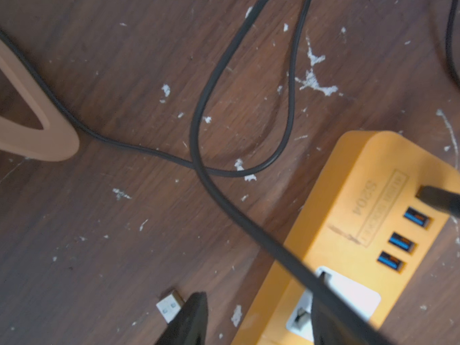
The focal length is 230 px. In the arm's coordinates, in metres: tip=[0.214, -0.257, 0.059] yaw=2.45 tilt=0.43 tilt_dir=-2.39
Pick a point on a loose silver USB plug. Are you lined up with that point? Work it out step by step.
Loose silver USB plug: pixel (171, 307)
Spot straight below the gripper: (253, 249)
Offset right in the image ≈ -0.048 m
Offset up in the image ≈ -0.031 m
Image right, in the arm's axes = (cos(yaw), sin(yaw)) = (cos(2.45), sin(2.45)) = (-0.770, 0.638)
Image up, in the arm's axes = (-sin(yaw), cos(yaw)) = (-0.638, -0.770)
Move = offset right × image right + offset up × image up = -0.048 × (-0.770, 0.638) + (-0.031) × (-0.638, -0.770) = (0.057, -0.007) m
New position = tip + move = (0.214, -0.257) + (0.057, -0.007) = (0.271, -0.264) m
Distance to move = √(0.057² + (-0.007)²) = 0.057 m
Lined up (within 0.02 m)? 0.057 ≥ 0.02, so no
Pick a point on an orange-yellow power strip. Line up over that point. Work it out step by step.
Orange-yellow power strip: pixel (353, 194)
Spot straight below the gripper: (253, 249)
Offset right in the image ≈ 0.045 m
Offset up in the image ≈ 0.036 m
Image right, in the arm's axes = (cos(yaw), sin(yaw)) = (cos(2.45), sin(2.45)) = (-0.770, 0.638)
Image up, in the arm's axes = (-sin(yaw), cos(yaw)) = (-0.638, -0.770)
Move = offset right × image right + offset up × image up = 0.045 × (-0.770, 0.638) + 0.036 × (-0.638, -0.770) = (-0.058, 0.001) m
New position = tip + move = (0.214, -0.257) + (-0.058, 0.001) = (0.156, -0.256) m
Distance to move = √((-0.058)² + 0.001²) = 0.058 m
Lined up before the move (within 0.02 m)? 0.058 ≥ 0.02, so no
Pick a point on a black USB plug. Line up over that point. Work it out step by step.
Black USB plug: pixel (441, 201)
Spot straight below the gripper: (253, 249)
Offset right in the image ≈ 0.074 m
Offset up in the image ≈ 0.036 m
Image right, in the arm's axes = (cos(yaw), sin(yaw)) = (cos(2.45), sin(2.45)) = (-0.770, 0.638)
Image up, in the arm's axes = (-sin(yaw), cos(yaw)) = (-0.638, -0.770)
Move = offset right × image right + offset up × image up = 0.074 × (-0.770, 0.638) + 0.036 × (-0.638, -0.770) = (-0.080, 0.019) m
New position = tip + move = (0.214, -0.257) + (-0.080, 0.019) = (0.134, -0.238) m
Distance to move = √((-0.080)² + 0.019²) = 0.082 m
Lined up before the move (within 0.02 m)? 0.082 ≥ 0.02, so no
